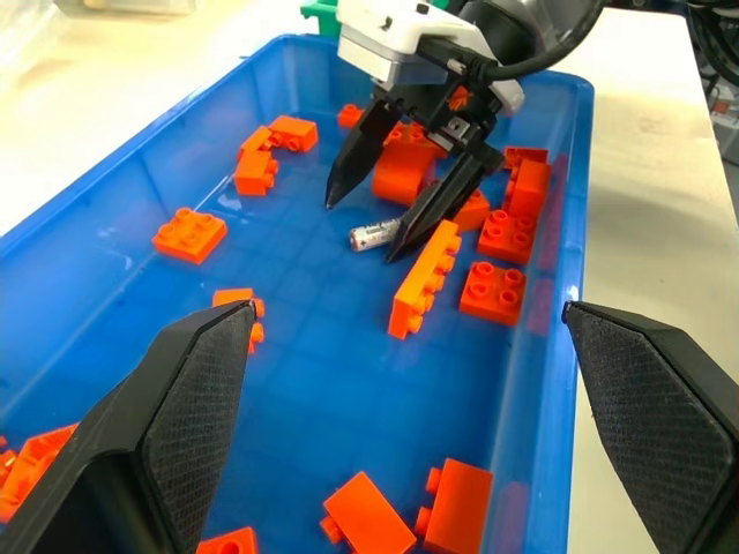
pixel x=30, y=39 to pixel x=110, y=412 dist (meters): 0.472
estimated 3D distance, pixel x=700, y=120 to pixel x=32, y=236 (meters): 0.501
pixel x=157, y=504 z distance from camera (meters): 0.060
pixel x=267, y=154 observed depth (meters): 0.302
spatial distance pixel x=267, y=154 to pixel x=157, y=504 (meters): 0.270
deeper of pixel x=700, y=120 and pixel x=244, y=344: pixel x=700, y=120
